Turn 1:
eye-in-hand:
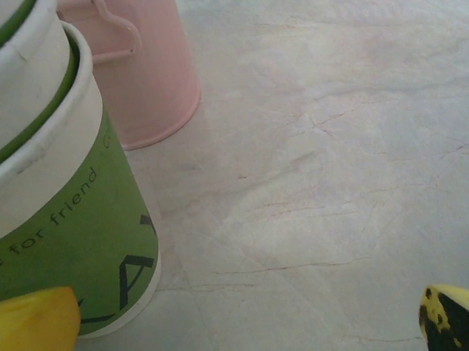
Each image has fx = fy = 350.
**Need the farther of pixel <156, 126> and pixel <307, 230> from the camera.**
pixel <156, 126>

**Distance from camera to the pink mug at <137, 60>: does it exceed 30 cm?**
no

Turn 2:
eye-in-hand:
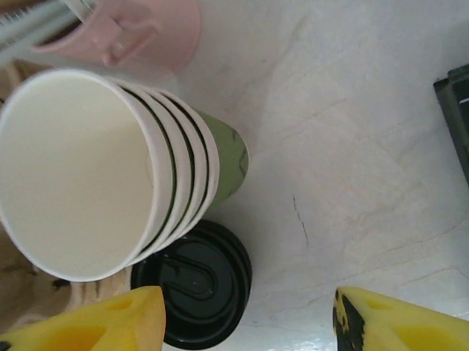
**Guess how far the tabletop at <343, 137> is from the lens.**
26.0 cm

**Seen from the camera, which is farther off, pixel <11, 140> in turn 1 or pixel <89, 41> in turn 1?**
pixel <89, 41> in turn 1

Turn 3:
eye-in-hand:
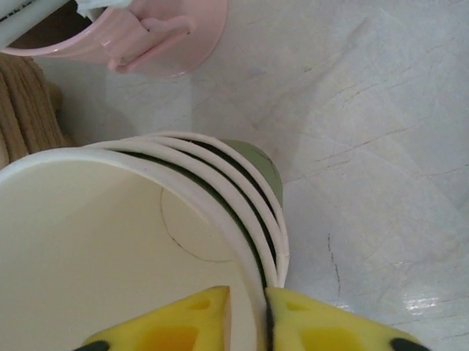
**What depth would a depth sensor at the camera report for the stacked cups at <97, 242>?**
13.7 cm

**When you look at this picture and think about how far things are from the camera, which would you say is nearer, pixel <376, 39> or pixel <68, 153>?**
pixel <68, 153>

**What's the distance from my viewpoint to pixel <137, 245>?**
15.7 cm

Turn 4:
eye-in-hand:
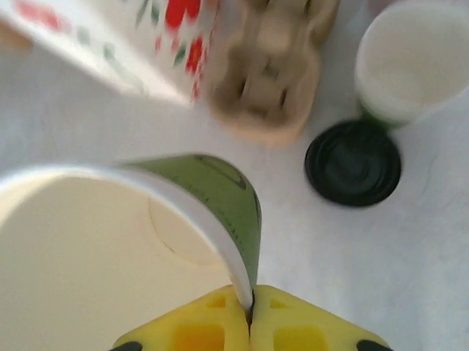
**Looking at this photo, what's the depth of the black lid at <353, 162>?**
36.6 cm

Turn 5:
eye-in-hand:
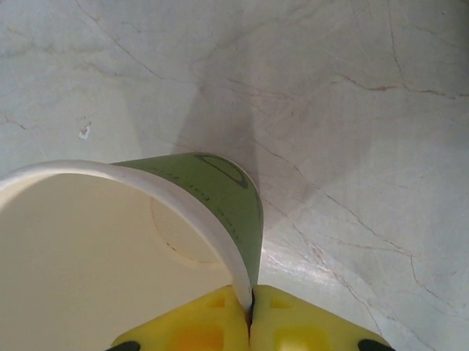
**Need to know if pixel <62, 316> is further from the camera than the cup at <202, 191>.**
yes

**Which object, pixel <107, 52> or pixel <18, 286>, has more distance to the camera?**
pixel <107, 52>

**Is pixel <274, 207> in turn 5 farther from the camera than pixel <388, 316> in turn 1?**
yes

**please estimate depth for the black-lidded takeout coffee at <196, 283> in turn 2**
27.1 cm

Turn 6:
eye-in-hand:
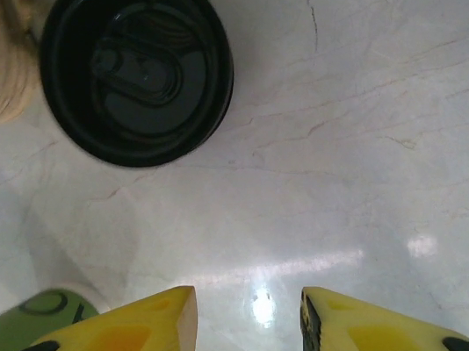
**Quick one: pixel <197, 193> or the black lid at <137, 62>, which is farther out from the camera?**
pixel <197, 193>

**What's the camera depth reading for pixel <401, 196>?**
19.5 cm

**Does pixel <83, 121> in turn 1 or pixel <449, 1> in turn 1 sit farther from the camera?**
pixel <449, 1> in turn 1

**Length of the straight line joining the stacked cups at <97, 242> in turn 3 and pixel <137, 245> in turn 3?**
2.3 cm

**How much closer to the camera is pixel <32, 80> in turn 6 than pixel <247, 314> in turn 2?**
11.0 cm

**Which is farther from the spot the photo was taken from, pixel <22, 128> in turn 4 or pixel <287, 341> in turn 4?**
pixel <22, 128> in turn 4

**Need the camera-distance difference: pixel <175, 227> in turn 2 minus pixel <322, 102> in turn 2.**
-9.1 cm

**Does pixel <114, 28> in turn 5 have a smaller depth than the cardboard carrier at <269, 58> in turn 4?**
yes

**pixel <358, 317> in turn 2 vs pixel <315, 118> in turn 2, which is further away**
pixel <315, 118> in turn 2

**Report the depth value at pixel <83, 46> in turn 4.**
31.1 cm

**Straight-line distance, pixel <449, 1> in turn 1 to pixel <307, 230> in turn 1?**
25.9 cm

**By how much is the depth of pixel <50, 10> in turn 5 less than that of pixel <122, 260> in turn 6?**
6.2 cm

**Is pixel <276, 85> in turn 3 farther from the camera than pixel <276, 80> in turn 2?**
no

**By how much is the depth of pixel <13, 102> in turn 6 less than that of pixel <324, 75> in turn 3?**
3.1 cm

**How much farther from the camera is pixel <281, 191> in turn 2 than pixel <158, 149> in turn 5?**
8.9 cm

